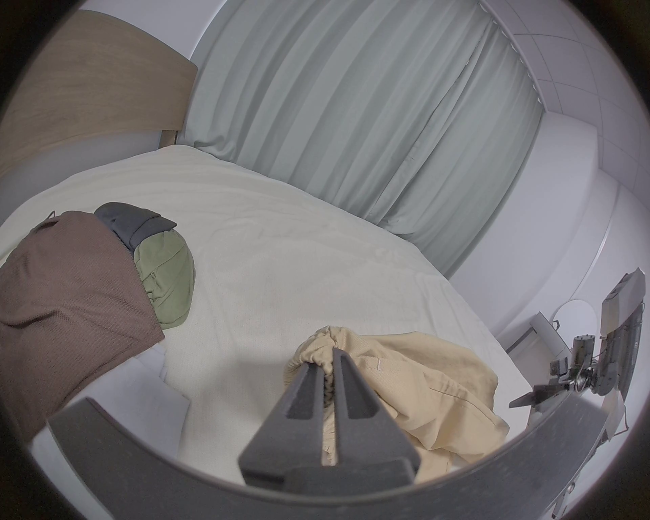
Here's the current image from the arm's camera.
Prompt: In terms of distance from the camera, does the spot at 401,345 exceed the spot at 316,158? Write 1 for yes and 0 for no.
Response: 0

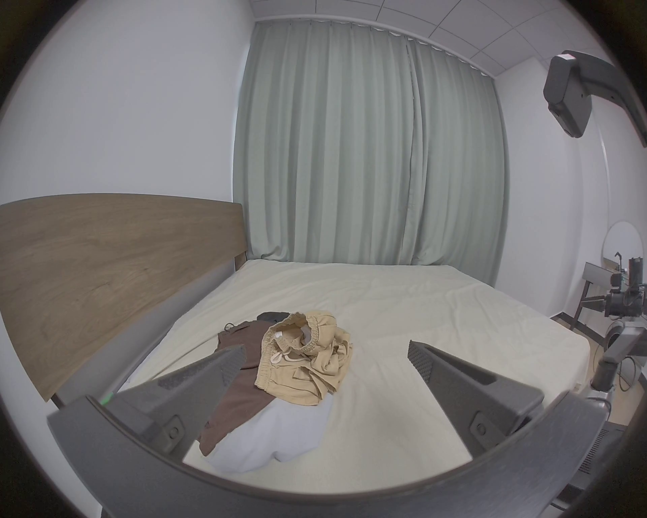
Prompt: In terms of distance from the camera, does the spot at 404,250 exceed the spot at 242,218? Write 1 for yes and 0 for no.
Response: 1

